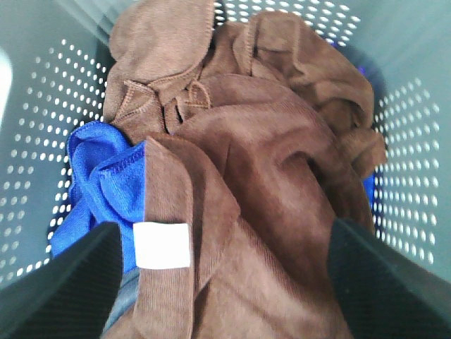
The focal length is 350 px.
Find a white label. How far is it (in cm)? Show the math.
Pixel: (162, 244)
Edges: (134, 245), (189, 245)
Apparent size = 189 - 134 = 55 px
True size ≈ 3.4 cm
Depth = focal length · true size / apparent size = 350 · 3.4 / 55 = 21.6 cm
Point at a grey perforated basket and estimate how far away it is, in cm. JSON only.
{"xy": [55, 59], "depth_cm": 24.3}
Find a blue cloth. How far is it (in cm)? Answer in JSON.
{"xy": [107, 187], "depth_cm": 25.1}
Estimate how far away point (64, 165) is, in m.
0.277
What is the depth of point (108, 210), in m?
0.262
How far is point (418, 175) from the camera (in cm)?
21.5
